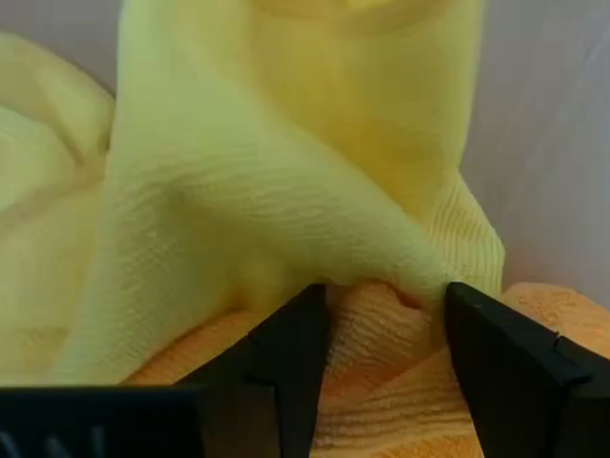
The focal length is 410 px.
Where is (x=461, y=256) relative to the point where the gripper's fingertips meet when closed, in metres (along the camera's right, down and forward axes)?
(0.024, -0.012, 0.005)

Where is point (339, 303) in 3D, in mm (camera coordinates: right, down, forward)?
(9, 18, 99)

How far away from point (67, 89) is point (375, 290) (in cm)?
9.8

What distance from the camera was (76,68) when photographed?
0.119 m

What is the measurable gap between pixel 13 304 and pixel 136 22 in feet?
0.252

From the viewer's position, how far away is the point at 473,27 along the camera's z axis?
10.3 centimetres

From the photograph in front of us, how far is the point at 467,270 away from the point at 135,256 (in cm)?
8.5

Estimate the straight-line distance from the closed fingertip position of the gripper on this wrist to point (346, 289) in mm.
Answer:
14

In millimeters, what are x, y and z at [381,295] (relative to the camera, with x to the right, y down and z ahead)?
(19, 16, 98)

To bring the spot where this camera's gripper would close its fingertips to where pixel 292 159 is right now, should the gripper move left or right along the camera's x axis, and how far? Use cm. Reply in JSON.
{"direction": "left", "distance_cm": 2.3}

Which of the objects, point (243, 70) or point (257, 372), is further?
point (243, 70)

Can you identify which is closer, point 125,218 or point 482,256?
point 125,218

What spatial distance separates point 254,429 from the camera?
5.7 centimetres

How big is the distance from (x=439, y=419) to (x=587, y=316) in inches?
2.13

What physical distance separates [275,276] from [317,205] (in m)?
0.025

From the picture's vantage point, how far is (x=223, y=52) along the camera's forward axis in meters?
0.099

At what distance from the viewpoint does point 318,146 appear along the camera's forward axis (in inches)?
3.70

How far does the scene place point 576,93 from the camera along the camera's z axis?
110mm

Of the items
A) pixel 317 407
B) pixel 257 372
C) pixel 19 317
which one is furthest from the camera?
pixel 19 317

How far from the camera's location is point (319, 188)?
3.50 inches

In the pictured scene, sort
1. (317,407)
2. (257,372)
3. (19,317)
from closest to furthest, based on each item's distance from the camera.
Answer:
(257,372) < (317,407) < (19,317)

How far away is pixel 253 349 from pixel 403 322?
1.69 inches

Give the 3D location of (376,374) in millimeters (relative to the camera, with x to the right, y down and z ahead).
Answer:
(18, 36, 99)

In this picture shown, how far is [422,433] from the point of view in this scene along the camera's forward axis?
0.093 meters

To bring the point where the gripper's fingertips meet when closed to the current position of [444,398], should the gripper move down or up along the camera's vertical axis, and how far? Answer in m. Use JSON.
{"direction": "down", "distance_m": 0.020}

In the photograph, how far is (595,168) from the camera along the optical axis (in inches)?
4.53

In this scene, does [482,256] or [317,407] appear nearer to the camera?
[317,407]
